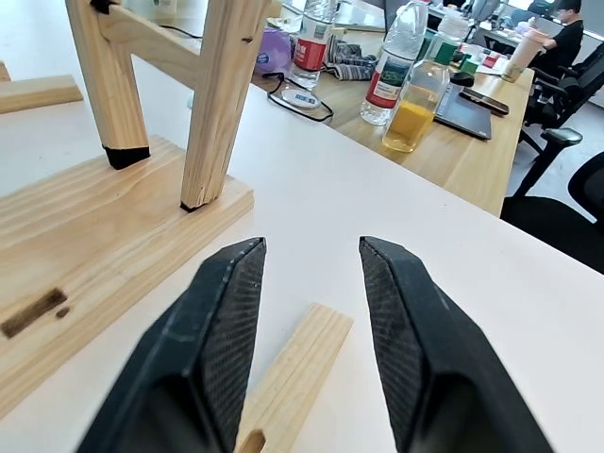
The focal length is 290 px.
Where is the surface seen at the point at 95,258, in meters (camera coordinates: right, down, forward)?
(-0.157, 0.018, 0.212)

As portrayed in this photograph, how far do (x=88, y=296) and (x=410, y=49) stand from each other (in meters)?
0.58

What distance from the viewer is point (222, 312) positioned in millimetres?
62

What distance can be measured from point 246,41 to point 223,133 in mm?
69

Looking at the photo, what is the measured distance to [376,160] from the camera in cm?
46.4

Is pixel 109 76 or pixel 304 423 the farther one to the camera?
pixel 109 76

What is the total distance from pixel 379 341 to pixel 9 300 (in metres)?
0.23

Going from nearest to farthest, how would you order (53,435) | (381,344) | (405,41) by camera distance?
(381,344)
(53,435)
(405,41)

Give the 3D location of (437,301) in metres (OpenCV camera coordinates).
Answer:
(0.028, 0.015, 0.062)

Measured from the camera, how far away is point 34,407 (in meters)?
0.17

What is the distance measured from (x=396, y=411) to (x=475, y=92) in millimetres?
1049

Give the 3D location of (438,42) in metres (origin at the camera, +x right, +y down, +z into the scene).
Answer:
(0.196, -0.290, 0.435)

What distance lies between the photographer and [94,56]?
0.756 feet

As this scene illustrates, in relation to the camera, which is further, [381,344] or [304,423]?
[304,423]

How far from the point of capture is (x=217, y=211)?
275 millimetres

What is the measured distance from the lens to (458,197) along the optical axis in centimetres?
43.6

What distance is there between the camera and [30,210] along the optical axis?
0.23 meters

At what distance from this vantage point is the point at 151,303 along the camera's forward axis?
0.22 meters

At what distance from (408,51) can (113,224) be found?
535 mm

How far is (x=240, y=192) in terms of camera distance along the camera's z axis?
30.3cm

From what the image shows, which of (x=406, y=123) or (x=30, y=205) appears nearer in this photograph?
(x=30, y=205)

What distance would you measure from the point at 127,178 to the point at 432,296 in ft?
0.99

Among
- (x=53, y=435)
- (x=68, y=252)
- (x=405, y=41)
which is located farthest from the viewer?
(x=405, y=41)
